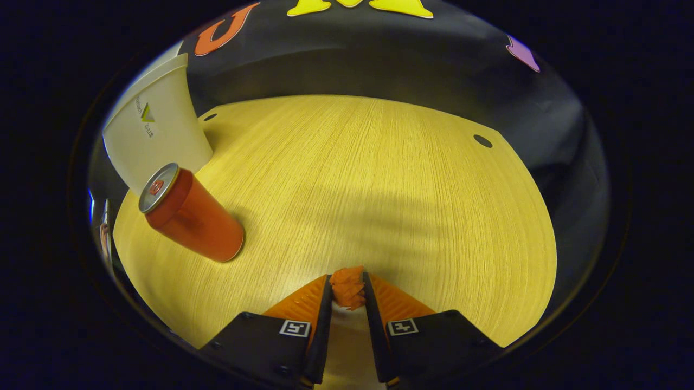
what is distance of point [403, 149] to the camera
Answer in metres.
~0.266 m.
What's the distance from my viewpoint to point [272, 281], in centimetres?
~13.9 cm.
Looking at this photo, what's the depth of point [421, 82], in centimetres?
~33.5 cm.
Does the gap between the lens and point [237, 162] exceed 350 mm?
No.
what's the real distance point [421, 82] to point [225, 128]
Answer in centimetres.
~53.7 cm.
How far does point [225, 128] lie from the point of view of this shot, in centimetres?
~32.9 cm.
